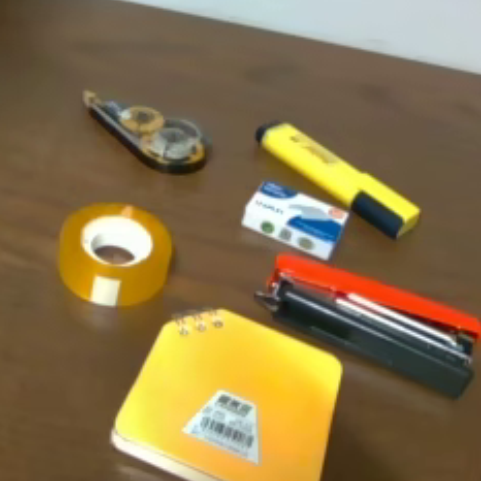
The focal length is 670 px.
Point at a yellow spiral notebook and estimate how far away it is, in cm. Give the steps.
Location: (226, 415)
Endpoints: (144, 365), (325, 447)
Apparent size = sqrt((325 - 144)^2 + (447 - 365)^2) = 199 px
Actual size: about 7.8 cm
Distance from the camera = focal length * actual size / apparent size = 670 * 7.8 / 199 = 26.3 cm
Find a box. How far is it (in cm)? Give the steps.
Location: (290, 215)
Endpoints: (250, 201), (340, 237)
Apparent size = sqrt((340 - 250)^2 + (237 - 201)^2) = 97 px
Actual size: about 5.3 cm
Distance from the camera = focal length * actual size / apparent size = 670 * 5.3 / 97 = 36.6 cm
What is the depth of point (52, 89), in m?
0.467
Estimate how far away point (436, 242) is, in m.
0.393
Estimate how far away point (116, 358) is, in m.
0.298
